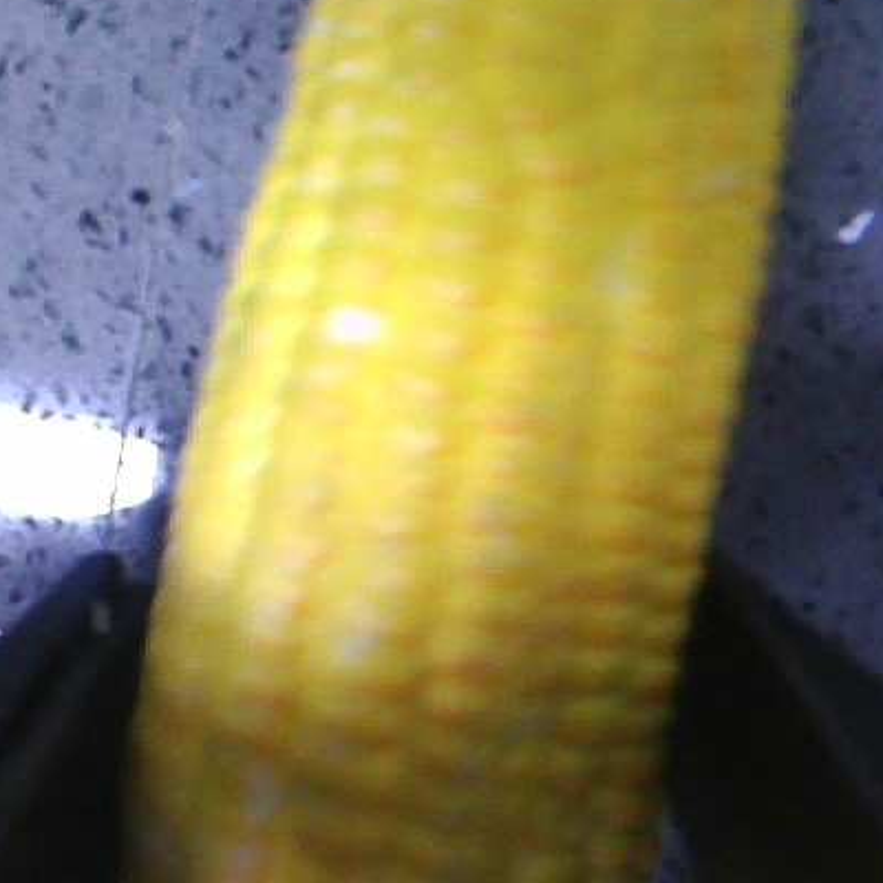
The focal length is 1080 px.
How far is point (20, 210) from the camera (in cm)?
12.9
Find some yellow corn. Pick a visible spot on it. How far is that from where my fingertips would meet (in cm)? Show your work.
Where the fingertips would meet: pixel (400, 627), depth ≈ 11.7 cm
Yellow corn: pixel (455, 453), depth ≈ 8.4 cm
Ahead = object depth − fingertip depth = 8.4 − 11.7 = -3.3 cm
Right of the fingertips ≈ 0.3 cm
Down from the fingertips ≈ -2.2 cm
Straight-line distance = √(ahead² + right² + down²) = √((-3.3)² + 0.3² + (-2.2)²) = 4.0 cm
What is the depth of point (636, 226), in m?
0.09
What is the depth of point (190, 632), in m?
0.09
